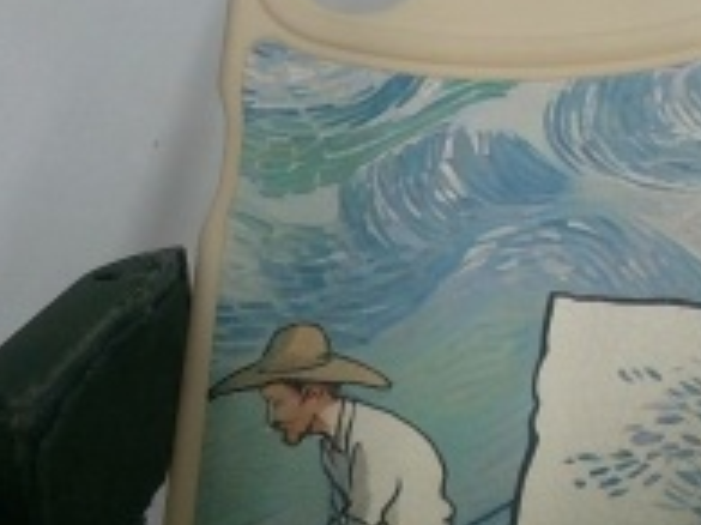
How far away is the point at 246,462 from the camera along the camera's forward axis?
0.268 ft

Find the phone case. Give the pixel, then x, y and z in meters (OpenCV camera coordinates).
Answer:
[512,257], at (0.018, -0.001, 0.085)

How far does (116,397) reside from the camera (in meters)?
0.077

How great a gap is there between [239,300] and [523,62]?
1.71 inches

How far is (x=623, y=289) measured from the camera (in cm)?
8.2

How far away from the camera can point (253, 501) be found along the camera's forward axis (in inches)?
3.16

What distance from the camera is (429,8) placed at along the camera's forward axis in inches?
3.80

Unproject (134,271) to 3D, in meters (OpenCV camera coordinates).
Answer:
(-0.023, 0.001, 0.088)

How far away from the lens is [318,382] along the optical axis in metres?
0.083

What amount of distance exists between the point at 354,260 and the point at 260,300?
11 millimetres

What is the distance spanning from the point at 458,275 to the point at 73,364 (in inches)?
1.53

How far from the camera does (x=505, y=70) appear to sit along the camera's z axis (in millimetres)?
92

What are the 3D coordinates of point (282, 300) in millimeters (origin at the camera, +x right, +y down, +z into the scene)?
(-7, 4, 87)

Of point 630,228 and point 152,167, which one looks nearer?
point 630,228

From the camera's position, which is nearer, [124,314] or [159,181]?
[124,314]

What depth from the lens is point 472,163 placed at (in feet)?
0.291

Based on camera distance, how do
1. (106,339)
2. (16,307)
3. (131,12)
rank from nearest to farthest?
1. (106,339)
2. (16,307)
3. (131,12)
